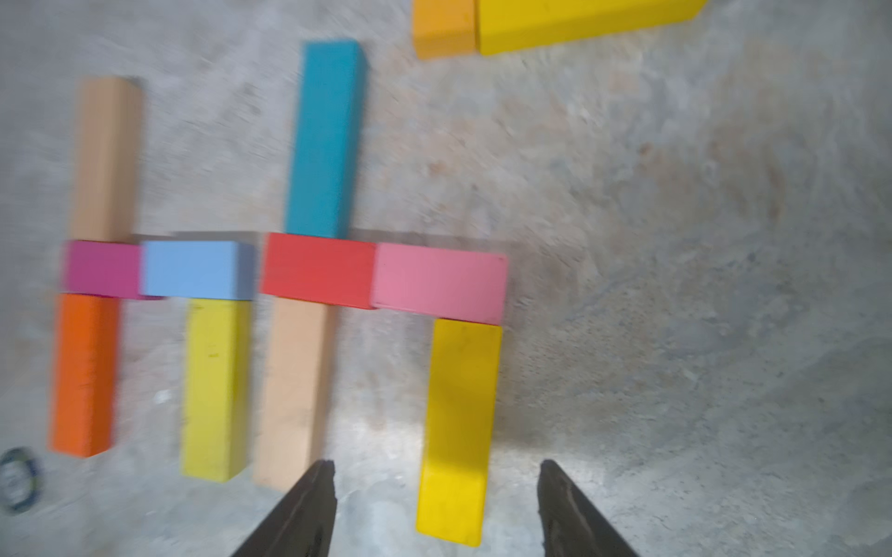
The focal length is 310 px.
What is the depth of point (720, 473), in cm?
12.9
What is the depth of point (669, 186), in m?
0.135
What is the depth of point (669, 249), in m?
0.134
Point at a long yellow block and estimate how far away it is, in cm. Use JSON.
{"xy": [518, 24], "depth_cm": 13.6}
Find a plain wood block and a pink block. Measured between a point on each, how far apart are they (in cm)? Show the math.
Plain wood block: at (302, 329), depth ≈ 15.5 cm
Pink block: at (441, 283), depth ≈ 14.0 cm
Offset in the image plane ≈ 7.2 cm
Depth offset = 15.5 − 14.0 = 1.5 cm
Total distance = √(offset in the image plane² + depth offset²) = √(7.2² + 1.5²) = 7.4 cm
